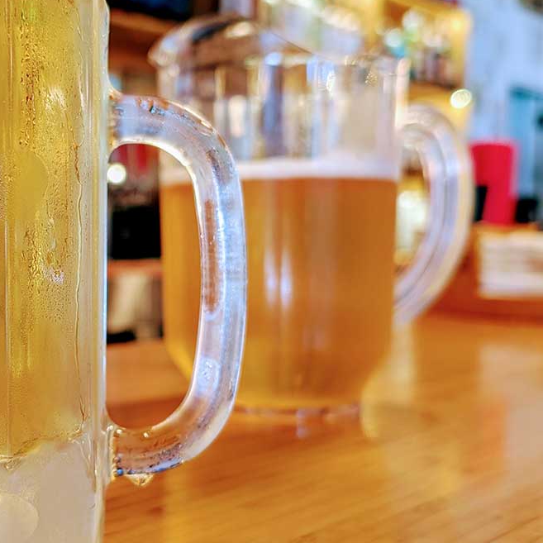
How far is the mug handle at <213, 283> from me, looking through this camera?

36.8 cm.

